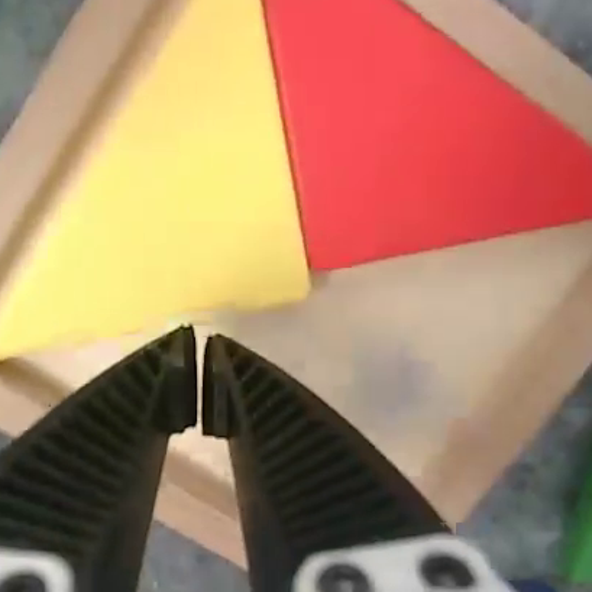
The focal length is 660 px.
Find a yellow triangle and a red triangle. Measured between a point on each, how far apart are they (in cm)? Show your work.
Yellow triangle: pixel (175, 223), depth ≈ 13.1 cm
Red triangle: pixel (420, 154), depth ≈ 12.6 cm
Gap across the image ≈ 4.9 cm
Depth gap = 13.1 - 12.6 = 0.5 cm
Total distance = sqrt(gap across the image^2 + depth gap^2) = sqrt(4.9^2 + 0.5^2) = 4.9 cm
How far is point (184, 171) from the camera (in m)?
0.129
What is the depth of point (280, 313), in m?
0.140
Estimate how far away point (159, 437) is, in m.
0.107
